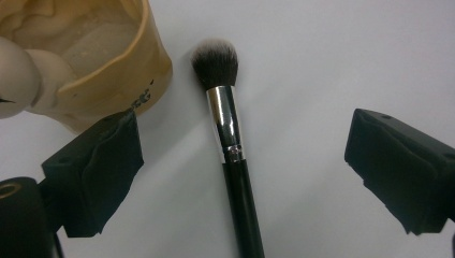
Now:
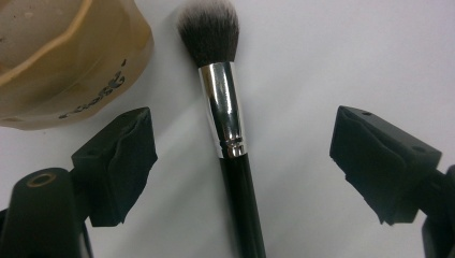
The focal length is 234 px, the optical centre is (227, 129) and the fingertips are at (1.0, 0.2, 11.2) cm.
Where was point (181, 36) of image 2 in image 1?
[194, 67]
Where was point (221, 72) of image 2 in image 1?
[224, 93]
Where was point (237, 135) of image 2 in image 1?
[237, 143]
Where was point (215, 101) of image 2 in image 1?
[218, 115]
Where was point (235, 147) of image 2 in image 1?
[235, 153]
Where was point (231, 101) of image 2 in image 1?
[231, 115]
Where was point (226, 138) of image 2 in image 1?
[228, 146]
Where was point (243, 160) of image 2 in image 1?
[242, 165]
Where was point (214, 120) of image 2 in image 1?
[218, 132]
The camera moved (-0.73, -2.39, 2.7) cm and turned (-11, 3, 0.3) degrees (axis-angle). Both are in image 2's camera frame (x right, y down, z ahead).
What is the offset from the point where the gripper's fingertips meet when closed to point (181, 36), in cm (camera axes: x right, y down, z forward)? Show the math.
Match in image 1: (194, 67)
Lens distortion: small
Corrected for the turn = (194, 67) rotated by (11, -3, -0.3) degrees = (178, 15)
Shift in y = 15 - 36 = -21 px
Pixels from centre = 15 - 129 = -114 px
Depth = (focal length * move down - pixels from centre * move ahead) / shift = (234 * (-2.39) - (-114) * 2.7) / (-21) = (-559.26 - (-307.8)) / (-21) = -251.46 / (-21) = 12.0 cm
Right of the camera = (x - centre x) * depth / focal length = (181 - 227) * 12.0 / 234 = -2.4 cm
Down from the camera = (y - centre y) * depth / focal length = (36 - 129) * 12.0 / 234 = -4.8 cm
Offset = (right, down, depth) - fingertips = (-2.4, -4.8, 12.0) - (1.0, 0.2, 11.2) = (-3.4, -5.0, 0.8) cm
If I closed now, would that point be between the fingertips? no
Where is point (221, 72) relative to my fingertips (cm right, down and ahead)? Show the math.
Match in image 1: (224, 93)
Lens distortion: small
Corrected for the turn = (224, 93) rotated by (11, -3, -0.3) degrees = (211, 45)
Shift in y = 45 - 72 = -27 px
Pixels from centre = 45 - 129 = -84 px
Depth = (focal length * move down - pixels from centre * move ahead) / shift = (234 * (-2.39) - (-84) * 2.7) / (-27) = (-559.26 - (-226.8)) / (-27) = -332.46 / (-27) = 12.3 cm
Right of the camera = (x - centre x) * depth / focal length = (221 - 227) * 12.3 / 234 = -0.3 cm
Down from the camera = (y - centre y) * depth / focal length = (72 - 129) * 12.3 / 234 = -3.0 cm
Offset = (right, down, depth) - fingertips = (-0.3, -3.0, 12.3) - (1.0, 0.2, 11.2) = (-1.3, -3.2, 1.1) cm
If I closed now, would that point be between the fingertips? no
